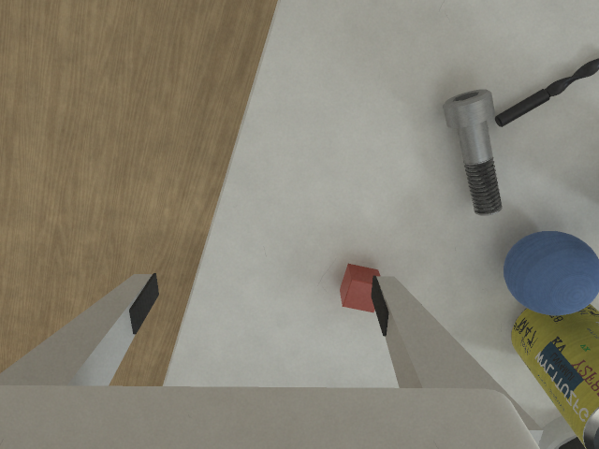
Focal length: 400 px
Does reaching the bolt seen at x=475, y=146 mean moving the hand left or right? right
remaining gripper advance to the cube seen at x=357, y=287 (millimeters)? 158 mm
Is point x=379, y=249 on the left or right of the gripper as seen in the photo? right
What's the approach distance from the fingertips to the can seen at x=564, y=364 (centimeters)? 11.6 cm
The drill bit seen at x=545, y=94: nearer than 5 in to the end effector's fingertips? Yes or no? no
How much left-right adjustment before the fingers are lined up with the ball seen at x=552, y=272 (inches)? right by 7.3 in
